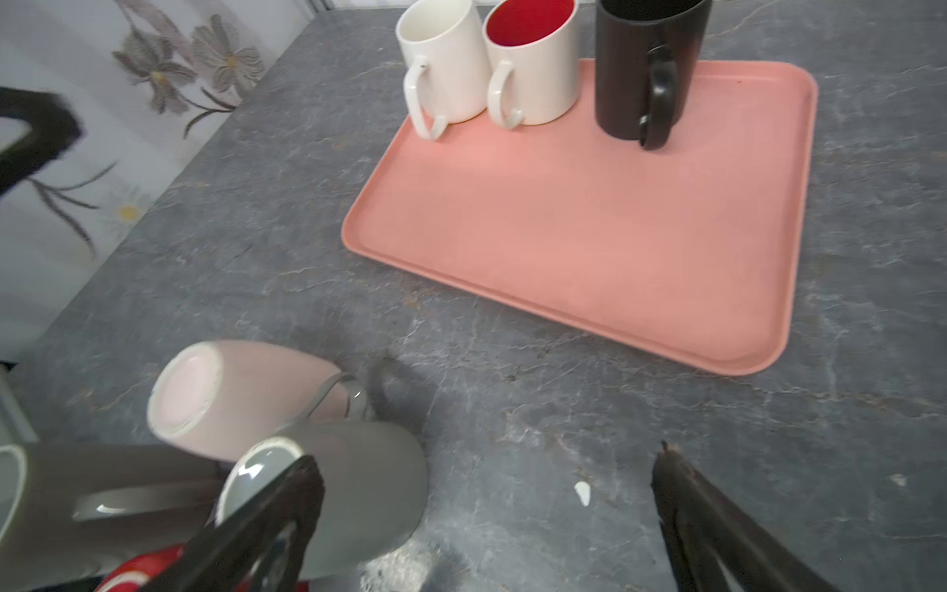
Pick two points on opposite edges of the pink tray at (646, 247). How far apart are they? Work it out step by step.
Actual span ≈ 38.2 cm
Opposite edges: (374, 171), (801, 224)
Span in pixels = √((801 - 374)² + (224 - 171)²) = 430 px
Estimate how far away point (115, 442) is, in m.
0.335
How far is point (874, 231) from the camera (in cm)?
22.8
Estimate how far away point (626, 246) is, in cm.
26.8
